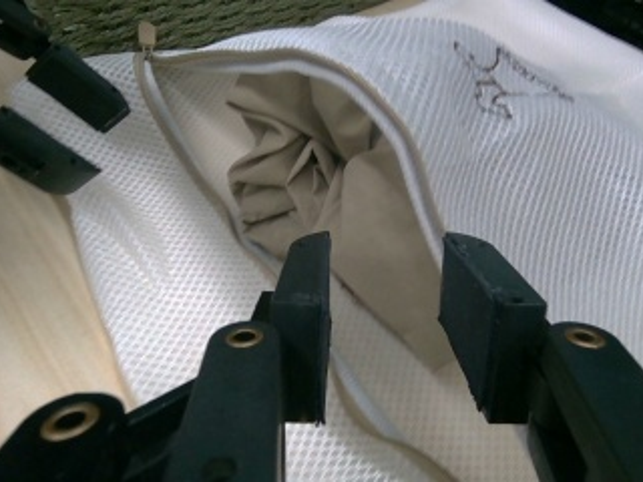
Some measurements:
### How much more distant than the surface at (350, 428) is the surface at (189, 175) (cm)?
7.4 centimeters

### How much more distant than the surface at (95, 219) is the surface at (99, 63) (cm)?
3.5 centimeters

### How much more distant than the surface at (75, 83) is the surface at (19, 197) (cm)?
4.1 centimeters

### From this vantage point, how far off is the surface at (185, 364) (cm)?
19.5 centimeters

